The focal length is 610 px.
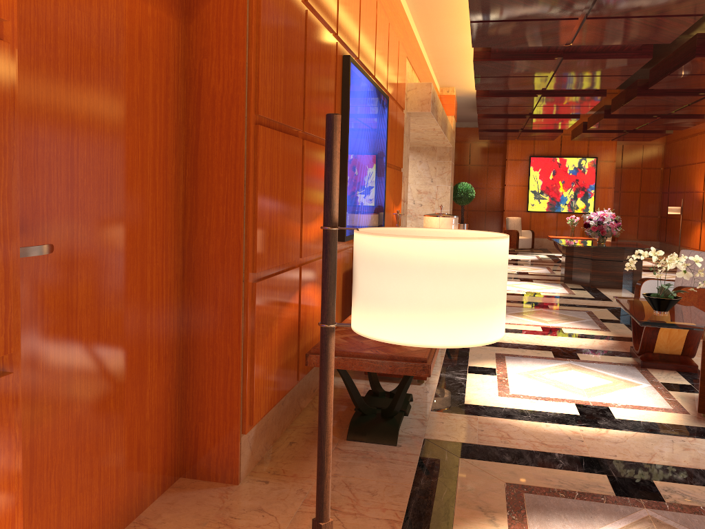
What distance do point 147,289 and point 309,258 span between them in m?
1.50

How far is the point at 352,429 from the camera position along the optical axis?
3779mm

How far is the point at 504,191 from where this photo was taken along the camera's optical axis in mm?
21376

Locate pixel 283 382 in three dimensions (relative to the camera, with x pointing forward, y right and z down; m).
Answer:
(3.63, -0.41, 0.85)

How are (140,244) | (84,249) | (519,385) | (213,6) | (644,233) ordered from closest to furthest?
(84,249)
(140,244)
(213,6)
(519,385)
(644,233)

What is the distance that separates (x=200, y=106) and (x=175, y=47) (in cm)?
29

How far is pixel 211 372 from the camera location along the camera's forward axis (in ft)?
10.2

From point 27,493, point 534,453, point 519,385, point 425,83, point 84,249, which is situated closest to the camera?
point 27,493

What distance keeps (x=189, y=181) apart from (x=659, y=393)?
401 centimetres

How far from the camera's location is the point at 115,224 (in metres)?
2.53

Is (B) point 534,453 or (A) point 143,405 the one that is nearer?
(A) point 143,405

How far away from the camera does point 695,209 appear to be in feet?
56.0

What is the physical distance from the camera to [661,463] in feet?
11.6

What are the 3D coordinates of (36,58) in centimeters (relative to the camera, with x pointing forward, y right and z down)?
(205, -106, -61)

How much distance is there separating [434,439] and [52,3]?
10.1 ft

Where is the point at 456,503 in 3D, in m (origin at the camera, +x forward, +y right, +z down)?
(3.01, 0.51, 1.30)

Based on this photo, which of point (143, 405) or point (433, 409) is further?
point (433, 409)

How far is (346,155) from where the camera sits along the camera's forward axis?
15.7 feet

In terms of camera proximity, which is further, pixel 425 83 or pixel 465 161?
pixel 465 161

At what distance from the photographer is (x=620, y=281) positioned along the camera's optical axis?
417 inches

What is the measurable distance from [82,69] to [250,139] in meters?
0.91

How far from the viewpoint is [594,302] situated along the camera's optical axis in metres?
9.20

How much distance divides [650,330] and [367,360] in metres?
3.33
